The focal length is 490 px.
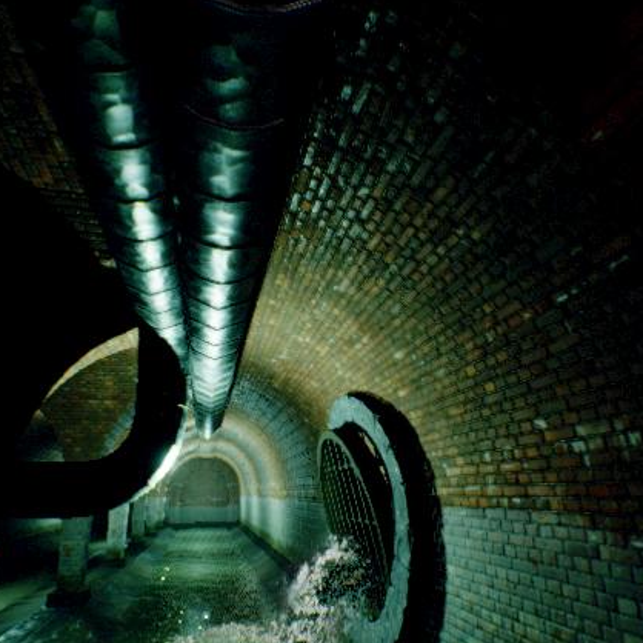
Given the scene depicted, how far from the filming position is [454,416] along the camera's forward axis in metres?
4.64

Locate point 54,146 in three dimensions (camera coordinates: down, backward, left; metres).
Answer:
(-1.22, -3.54, 1.88)

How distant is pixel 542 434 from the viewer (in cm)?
349

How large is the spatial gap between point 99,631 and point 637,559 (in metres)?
8.38

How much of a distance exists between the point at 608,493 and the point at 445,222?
2035 mm

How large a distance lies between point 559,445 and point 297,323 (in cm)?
384

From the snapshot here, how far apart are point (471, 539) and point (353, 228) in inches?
117

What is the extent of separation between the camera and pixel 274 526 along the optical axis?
16.1 meters

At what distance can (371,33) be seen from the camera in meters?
2.70

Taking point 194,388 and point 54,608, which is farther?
point 54,608

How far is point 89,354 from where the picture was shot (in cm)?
618

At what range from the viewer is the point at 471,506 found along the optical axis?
4377 mm

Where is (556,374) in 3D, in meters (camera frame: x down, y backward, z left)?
(0.36, -3.32, -1.57)

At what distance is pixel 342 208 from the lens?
13.4 ft

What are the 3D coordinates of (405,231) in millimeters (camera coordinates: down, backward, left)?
(-695, -3927, -651)

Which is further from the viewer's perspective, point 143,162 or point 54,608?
point 54,608

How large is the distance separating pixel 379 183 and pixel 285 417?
327 inches

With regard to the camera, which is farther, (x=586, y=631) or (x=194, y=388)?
(x=194, y=388)

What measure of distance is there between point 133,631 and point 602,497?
27.8ft

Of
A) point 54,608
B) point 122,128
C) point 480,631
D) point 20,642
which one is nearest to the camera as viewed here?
point 122,128

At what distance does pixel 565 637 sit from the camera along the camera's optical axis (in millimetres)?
3160

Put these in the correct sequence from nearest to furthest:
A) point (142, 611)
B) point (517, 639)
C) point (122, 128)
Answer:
point (122, 128) < point (517, 639) < point (142, 611)

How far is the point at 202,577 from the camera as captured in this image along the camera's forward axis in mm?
14388
